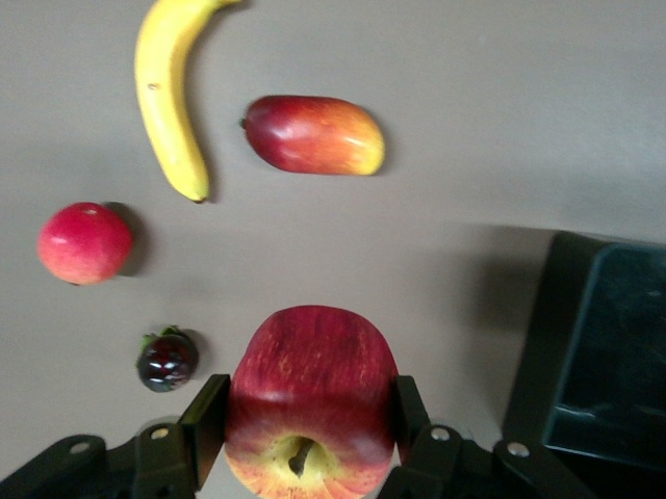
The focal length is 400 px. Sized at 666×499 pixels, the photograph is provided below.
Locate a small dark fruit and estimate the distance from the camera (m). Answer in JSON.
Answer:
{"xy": [167, 359], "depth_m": 0.406}

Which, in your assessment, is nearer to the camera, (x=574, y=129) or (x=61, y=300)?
(x=574, y=129)

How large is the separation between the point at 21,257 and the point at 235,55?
33.6cm

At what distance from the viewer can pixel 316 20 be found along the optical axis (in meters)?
0.350

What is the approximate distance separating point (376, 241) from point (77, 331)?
0.365 metres

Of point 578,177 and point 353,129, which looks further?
point 578,177

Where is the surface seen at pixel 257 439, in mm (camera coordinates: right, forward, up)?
(-26, 132, -61)

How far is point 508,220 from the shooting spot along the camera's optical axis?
0.366 m

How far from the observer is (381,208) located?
1.249 ft

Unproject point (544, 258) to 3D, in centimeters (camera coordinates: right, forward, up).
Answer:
(19.1, 36.9, -0.4)

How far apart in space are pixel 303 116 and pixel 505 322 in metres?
0.268

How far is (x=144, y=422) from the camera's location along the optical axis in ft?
1.594

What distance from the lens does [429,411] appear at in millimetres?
423

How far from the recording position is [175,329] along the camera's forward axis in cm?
44.3

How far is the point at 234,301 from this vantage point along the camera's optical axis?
42.7cm

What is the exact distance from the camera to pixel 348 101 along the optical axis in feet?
1.100

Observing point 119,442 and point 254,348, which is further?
point 119,442

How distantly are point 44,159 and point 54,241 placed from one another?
119 mm
